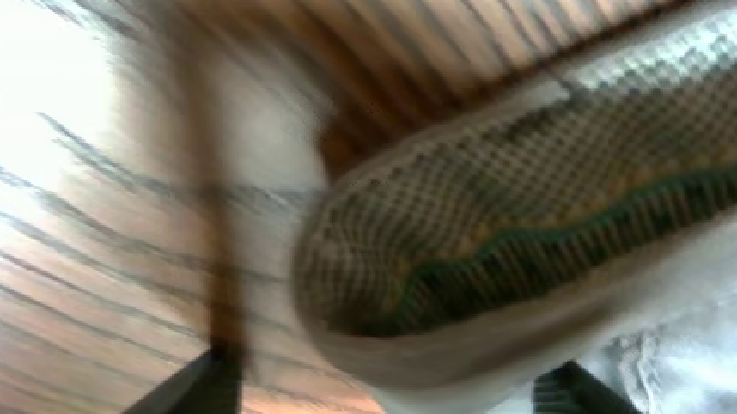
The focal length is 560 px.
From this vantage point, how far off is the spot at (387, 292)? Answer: 3.4 inches
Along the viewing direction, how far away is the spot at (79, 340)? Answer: 3.7 inches
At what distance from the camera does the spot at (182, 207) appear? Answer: 3.0 inches
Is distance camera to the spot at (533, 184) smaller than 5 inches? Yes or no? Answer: Yes
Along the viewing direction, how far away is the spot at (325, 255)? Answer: 3.2 inches
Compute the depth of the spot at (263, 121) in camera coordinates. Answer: 2.7 inches
